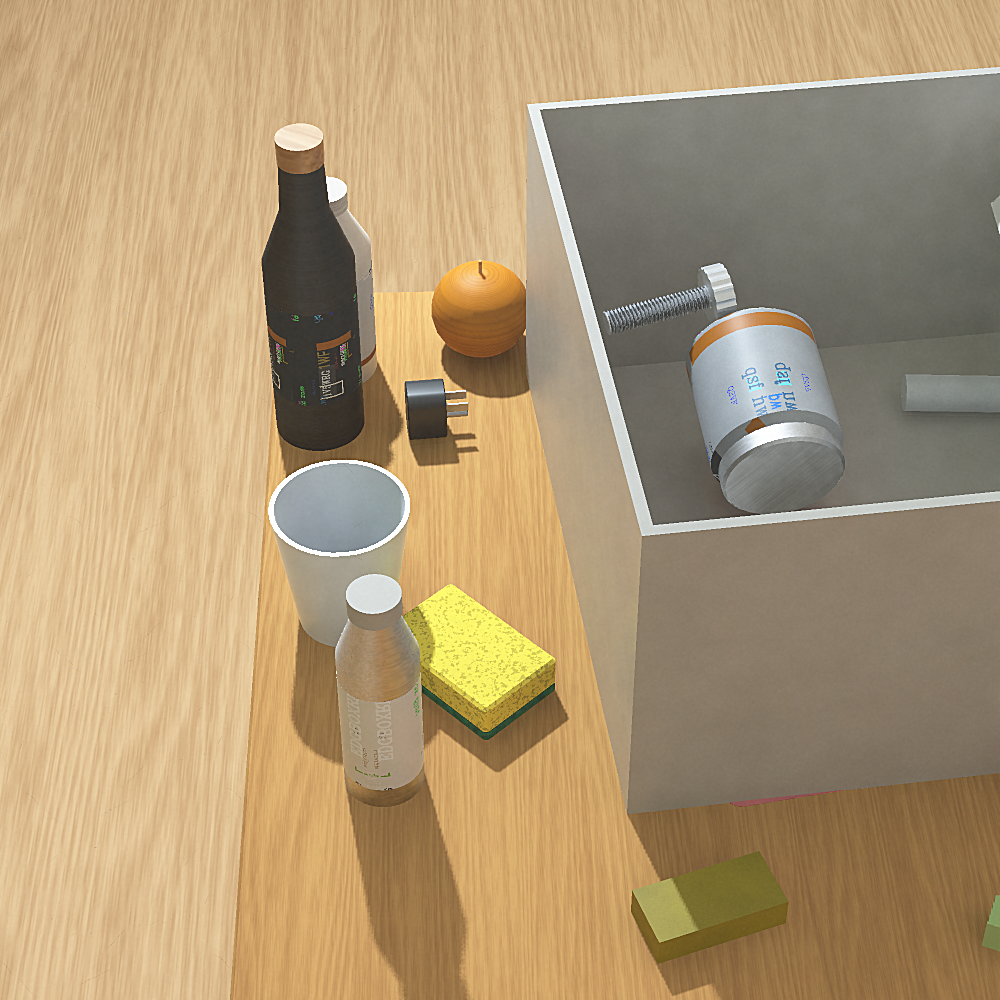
Query: between the block seen at <709, 907> and the bolt seen at <705, 298> which is further from camera
Result: The bolt is more distant.
Query: Tell me how far into the scene the sponge seen at <477, 662> sits, measured from the camera. Measure in m.
Result: Roughly 1.33 metres from the viewpoint.
Query: what is distance between the block seen at <709, 907> and the sponge seen at <477, 662>
Measure in m.
Result: My estimate is 0.21 metres.
Query: Say the depth of the cup seen at <337, 524>. Measure in m.
Result: It's 1.40 metres away.
Query: What's the distance from my viewpoint to pixel <674, 776>, in m?
Result: Roughly 1.27 metres.
Query: In this picture, how far from the camera is pixel <799, 495>, in m?
Result: Somewhere near 1.41 metres.
Query: Please report the distance between the lens and pixel <643, 307>. Measure in m.
Result: The camera is 1.43 metres from pixel <643, 307>.
Query: how far away is pixel <316, 773> from the camera in this shot
Measure in m.
Result: Close to 1.31 metres.
